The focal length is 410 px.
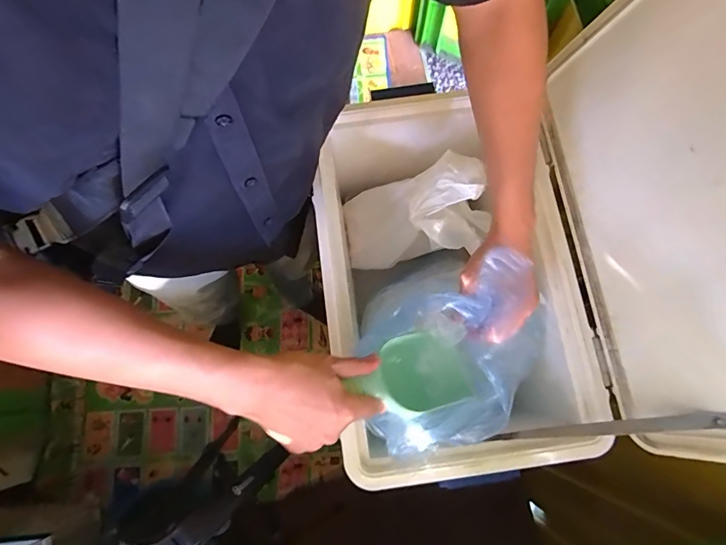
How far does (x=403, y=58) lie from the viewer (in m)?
1.497

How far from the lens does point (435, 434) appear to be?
44.4cm

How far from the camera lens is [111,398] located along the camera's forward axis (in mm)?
1179

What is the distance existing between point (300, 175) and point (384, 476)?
0.347 m

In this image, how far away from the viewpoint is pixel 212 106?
0.272m

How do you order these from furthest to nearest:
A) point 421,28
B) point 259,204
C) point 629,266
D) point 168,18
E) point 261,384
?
point 421,28
point 629,266
point 259,204
point 261,384
point 168,18

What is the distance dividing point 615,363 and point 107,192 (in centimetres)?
54.6

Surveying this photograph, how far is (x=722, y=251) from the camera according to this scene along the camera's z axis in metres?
0.391

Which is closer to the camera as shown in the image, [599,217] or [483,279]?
[483,279]

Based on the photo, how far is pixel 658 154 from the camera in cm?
42.7

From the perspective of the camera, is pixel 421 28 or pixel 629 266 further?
pixel 421 28

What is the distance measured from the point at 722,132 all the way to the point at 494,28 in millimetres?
231

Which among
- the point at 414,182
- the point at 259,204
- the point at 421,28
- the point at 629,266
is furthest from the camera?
the point at 421,28

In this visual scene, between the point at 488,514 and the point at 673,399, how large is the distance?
37.33 inches

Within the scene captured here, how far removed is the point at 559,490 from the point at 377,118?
967mm

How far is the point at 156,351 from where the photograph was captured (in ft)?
1.072

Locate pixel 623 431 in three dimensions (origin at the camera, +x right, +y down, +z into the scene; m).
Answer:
(0.279, 0.170, 0.440)

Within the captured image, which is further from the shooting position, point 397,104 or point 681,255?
point 397,104

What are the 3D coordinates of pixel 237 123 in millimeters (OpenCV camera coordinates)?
(-91, -108, 296)

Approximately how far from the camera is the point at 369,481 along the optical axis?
46.4 centimetres

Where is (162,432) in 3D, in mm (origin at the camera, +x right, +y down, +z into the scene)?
(-575, 460, 1175)

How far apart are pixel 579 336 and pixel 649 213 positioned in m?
0.161

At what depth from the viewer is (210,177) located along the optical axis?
0.340m
